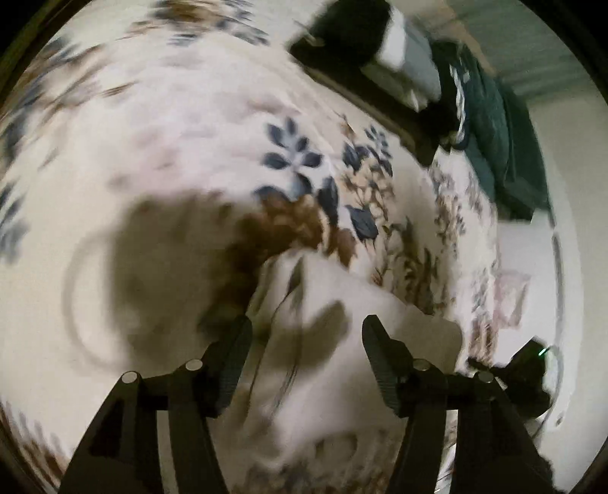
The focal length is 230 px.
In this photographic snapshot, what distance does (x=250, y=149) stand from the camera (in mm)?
171

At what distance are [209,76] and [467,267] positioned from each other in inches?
22.73

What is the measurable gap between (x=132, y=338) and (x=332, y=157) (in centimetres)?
23.7

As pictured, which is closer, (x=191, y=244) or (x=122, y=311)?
(x=122, y=311)

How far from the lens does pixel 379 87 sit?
0.764 feet

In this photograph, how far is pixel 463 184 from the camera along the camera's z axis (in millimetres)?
499

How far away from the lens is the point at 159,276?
0.131 metres

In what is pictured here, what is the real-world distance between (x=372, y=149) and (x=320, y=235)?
0.150 meters

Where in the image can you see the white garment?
[341, 380]

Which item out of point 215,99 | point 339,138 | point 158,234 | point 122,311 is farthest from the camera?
point 339,138

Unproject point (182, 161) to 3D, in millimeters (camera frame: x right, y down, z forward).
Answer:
(-86, -68, 138)

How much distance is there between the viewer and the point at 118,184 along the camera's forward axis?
112 millimetres

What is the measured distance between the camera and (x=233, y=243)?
16.3 centimetres

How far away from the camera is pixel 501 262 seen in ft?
2.612

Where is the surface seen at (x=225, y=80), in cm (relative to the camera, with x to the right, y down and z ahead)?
(-7.3, -16.3, 16.0)

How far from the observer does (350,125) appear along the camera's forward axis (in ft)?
0.811

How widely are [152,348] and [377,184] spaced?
27.8 centimetres

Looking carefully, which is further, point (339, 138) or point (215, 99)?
point (339, 138)
